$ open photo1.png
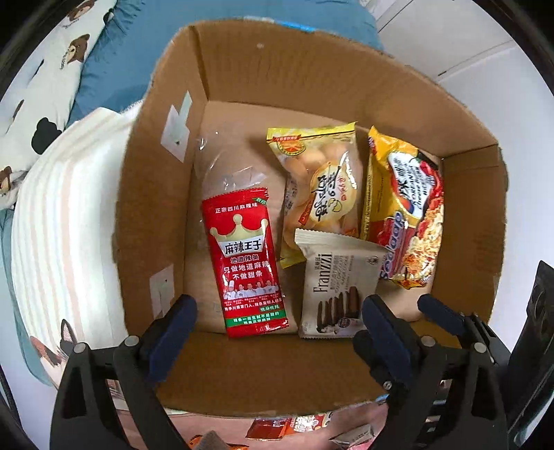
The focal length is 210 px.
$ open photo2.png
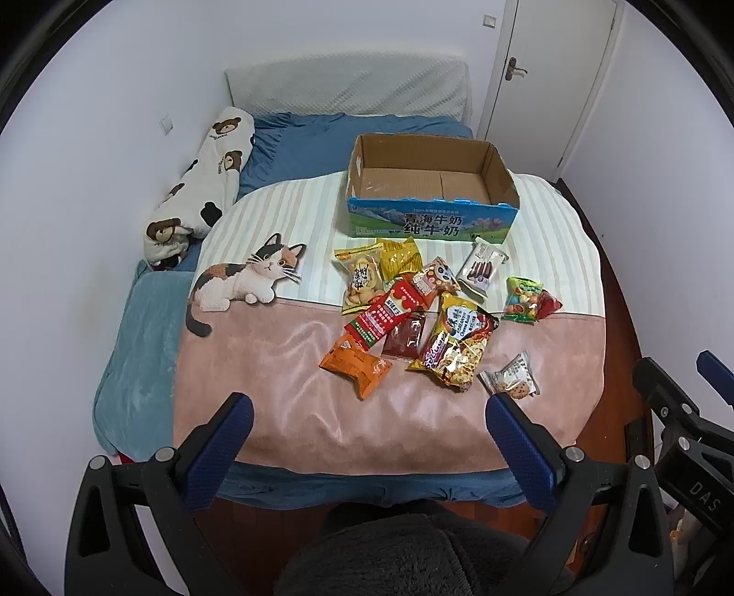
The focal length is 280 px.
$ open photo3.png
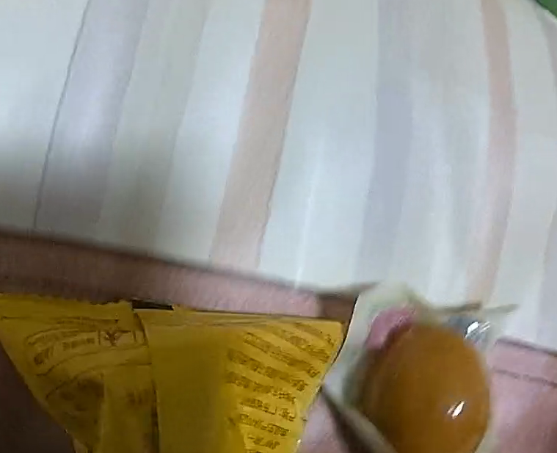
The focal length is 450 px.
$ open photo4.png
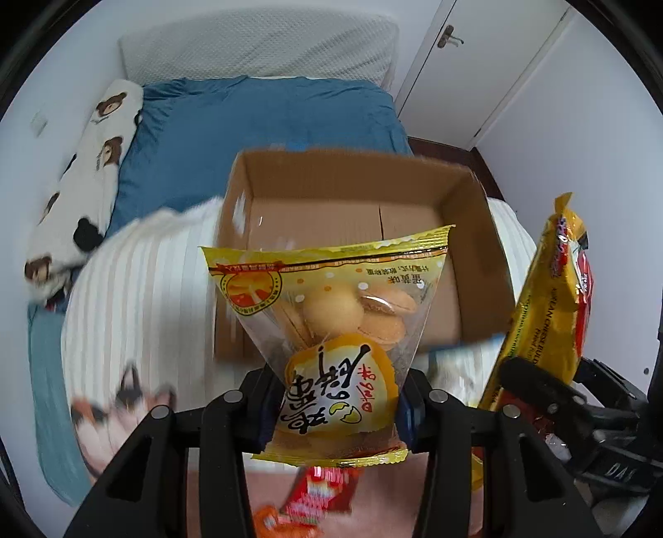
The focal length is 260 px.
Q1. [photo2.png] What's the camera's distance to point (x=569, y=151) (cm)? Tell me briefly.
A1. Its depth is about 167.6 centimetres.

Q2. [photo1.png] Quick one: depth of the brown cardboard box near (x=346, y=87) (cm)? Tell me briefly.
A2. I'd estimate 14.1 centimetres.

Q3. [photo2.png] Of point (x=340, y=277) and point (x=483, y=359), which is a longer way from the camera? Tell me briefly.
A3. Point (x=340, y=277), by depth.

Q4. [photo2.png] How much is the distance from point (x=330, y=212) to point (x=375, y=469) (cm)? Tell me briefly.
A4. roughly 50.3 centimetres

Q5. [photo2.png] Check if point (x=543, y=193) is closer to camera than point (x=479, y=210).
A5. No

